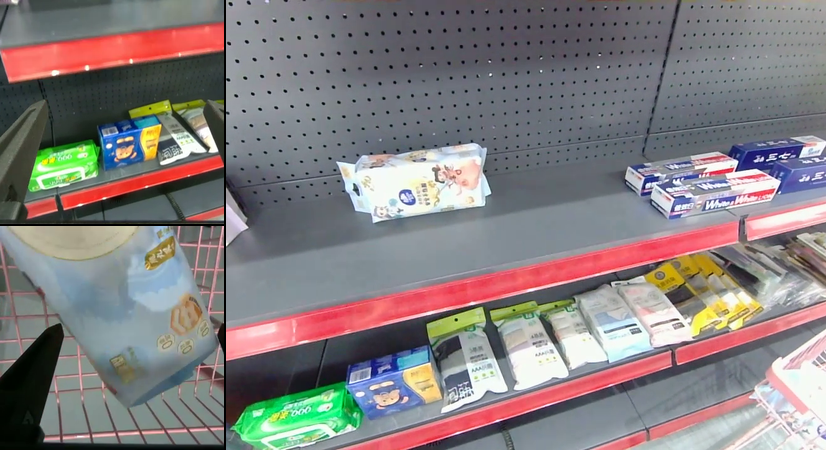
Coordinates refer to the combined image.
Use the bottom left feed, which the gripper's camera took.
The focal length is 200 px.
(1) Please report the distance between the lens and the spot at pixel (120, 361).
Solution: About 0.103 m
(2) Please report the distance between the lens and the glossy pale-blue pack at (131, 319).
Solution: About 0.096 m
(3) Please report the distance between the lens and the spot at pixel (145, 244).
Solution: About 0.083 m
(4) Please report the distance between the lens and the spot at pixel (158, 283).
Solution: About 0.090 m
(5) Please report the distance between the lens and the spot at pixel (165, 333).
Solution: About 0.101 m
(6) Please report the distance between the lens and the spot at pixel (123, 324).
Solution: About 0.097 m
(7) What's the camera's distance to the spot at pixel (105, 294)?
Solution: About 0.091 m
